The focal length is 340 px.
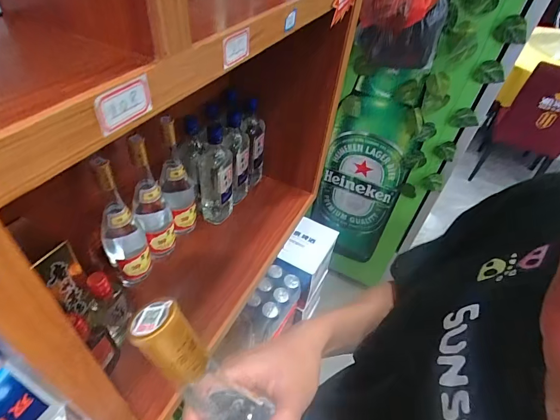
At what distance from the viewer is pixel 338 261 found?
1.825m

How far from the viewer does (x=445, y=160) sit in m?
1.227

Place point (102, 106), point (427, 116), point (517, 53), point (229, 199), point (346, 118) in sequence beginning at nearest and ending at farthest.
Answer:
point (102, 106), point (229, 199), point (517, 53), point (427, 116), point (346, 118)

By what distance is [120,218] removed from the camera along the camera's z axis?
0.540 metres

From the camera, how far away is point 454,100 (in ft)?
3.550

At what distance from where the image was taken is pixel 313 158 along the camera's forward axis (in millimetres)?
1090

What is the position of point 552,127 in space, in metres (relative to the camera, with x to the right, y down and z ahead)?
(1.689, -0.517, 2.205)

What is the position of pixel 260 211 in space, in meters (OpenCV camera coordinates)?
(-0.048, 0.004, 0.828)

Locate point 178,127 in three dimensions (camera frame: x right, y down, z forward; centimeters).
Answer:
(-19.8, -16.0, 63.8)

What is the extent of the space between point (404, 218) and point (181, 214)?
1.149 m

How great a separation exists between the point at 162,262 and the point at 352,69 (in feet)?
2.859

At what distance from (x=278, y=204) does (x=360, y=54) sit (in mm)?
574

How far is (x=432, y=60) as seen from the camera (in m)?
1.056

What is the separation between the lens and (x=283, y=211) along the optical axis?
84.2cm

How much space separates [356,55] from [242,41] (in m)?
0.866

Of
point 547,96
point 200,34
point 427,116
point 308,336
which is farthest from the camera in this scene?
point 547,96

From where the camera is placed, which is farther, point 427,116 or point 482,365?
point 427,116

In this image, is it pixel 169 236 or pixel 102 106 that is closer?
pixel 102 106

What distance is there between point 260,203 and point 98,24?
2.046 feet

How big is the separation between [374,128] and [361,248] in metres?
0.681

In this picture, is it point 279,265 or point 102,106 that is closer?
point 102,106

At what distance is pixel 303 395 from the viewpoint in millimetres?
277

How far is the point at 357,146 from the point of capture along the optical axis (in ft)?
4.501
